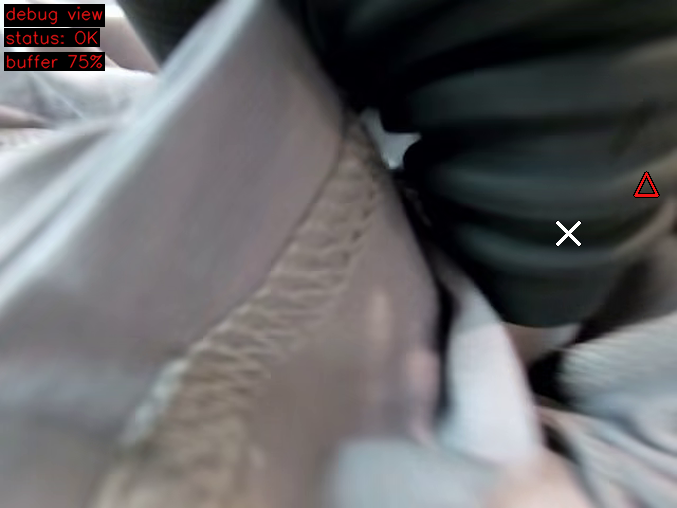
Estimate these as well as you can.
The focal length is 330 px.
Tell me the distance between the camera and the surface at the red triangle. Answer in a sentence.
In camera coordinates, the surface at the red triangle has a depth of 2.3 inches.
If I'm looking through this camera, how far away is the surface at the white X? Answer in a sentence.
The distance between the lens and the surface at the white X is 2.6 inches.
